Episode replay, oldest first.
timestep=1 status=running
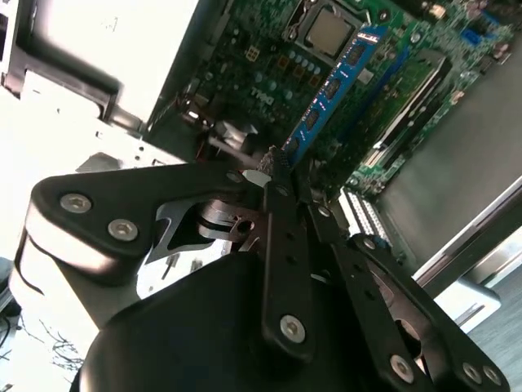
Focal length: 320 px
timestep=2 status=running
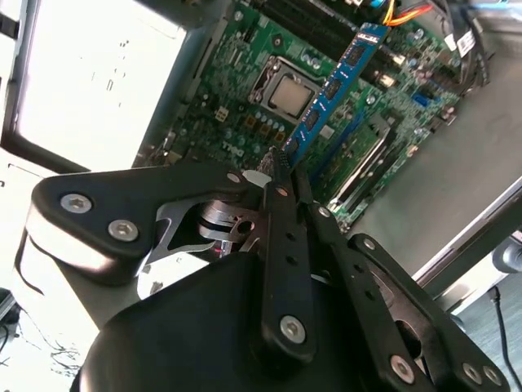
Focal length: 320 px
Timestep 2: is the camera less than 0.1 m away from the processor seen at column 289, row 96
no
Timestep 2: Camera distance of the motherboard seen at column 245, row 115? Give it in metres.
0.349 m
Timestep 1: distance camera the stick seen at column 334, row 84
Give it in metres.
0.151 m
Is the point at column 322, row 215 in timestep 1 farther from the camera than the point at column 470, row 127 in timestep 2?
no
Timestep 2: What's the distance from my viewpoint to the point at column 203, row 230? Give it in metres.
0.112 m
